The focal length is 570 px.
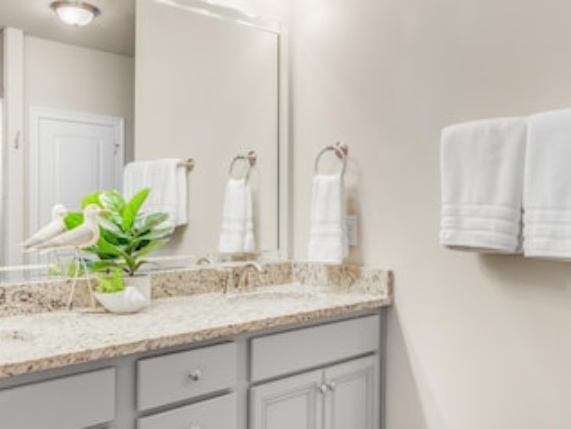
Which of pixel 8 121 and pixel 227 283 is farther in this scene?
pixel 227 283

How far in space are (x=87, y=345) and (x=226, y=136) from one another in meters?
1.20

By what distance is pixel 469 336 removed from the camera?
191 centimetres

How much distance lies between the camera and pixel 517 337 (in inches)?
70.1

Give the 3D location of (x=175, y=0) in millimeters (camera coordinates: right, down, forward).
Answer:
(-418, -817, 2207)

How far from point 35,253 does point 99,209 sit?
0.24 metres

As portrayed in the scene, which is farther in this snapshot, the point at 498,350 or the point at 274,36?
the point at 274,36

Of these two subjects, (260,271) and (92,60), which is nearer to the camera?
(92,60)

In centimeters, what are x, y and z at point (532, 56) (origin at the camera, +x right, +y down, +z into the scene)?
(76, -49, 174)

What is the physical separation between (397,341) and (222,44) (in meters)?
1.38

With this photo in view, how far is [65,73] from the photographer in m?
1.93

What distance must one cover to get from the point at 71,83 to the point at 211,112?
1.90 ft

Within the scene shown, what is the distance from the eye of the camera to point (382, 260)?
2.18 metres

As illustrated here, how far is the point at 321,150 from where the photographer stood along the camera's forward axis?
2.39 meters

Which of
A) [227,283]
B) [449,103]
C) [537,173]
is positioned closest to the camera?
[537,173]

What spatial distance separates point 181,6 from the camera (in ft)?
7.31

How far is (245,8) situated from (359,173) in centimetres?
86

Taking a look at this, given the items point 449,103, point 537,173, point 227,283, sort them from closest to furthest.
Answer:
point 537,173 → point 449,103 → point 227,283

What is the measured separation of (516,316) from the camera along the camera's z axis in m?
1.78

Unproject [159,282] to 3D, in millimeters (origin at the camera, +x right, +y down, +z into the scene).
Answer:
(-463, 249, 2138)

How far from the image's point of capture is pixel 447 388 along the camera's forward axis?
1.97 meters

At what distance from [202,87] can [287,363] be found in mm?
1153

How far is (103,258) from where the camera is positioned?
190 centimetres
